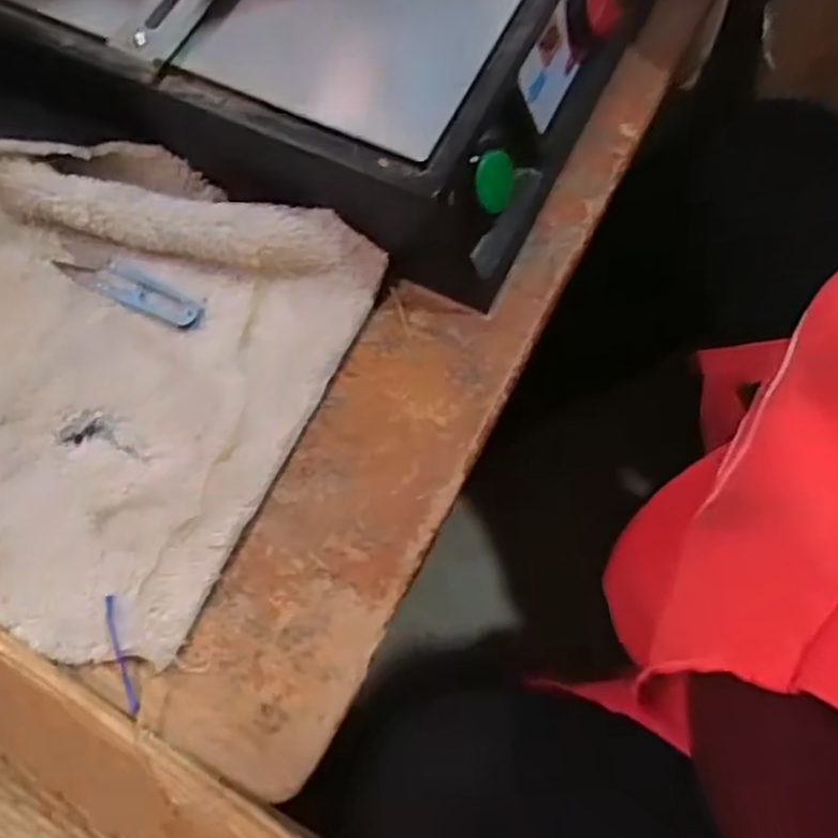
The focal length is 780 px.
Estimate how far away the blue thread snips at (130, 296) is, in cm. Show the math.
Endpoints: (56, 259), (197, 325)
True size ~ 9.3 cm
Size in the image = sqrt((197 - 56)**2 + (325 - 259)**2) = 156 px
Distance from the camera = focal length * true size / size in the image = 780 * 9.3 / 156 = 46.5 cm
